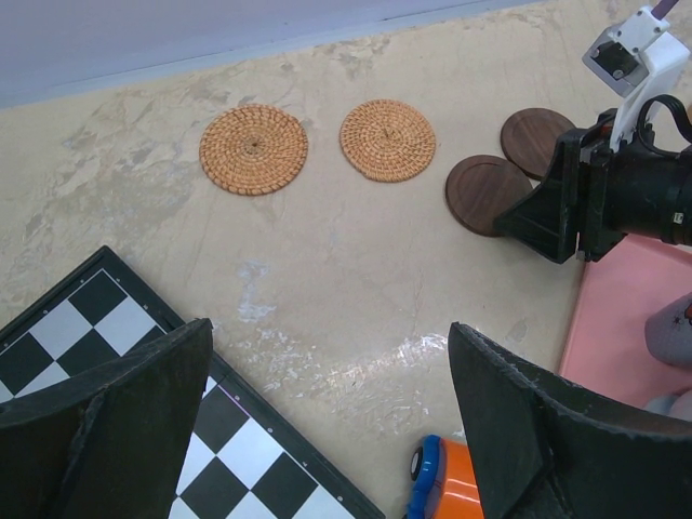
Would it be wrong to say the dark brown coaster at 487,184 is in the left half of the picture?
Yes.
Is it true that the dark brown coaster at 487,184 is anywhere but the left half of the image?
Yes.
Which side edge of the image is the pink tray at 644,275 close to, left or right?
Right.
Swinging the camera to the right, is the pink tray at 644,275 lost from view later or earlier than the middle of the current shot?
Later.
